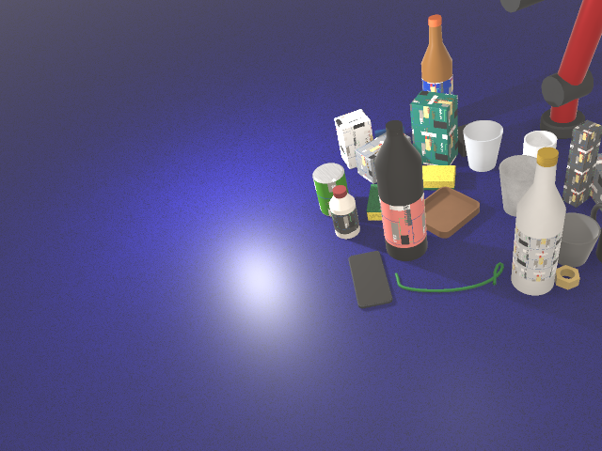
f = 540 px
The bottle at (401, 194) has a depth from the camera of 1.01 meters.
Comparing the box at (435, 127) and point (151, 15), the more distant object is point (151, 15).
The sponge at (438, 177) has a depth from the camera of 1.27 meters.
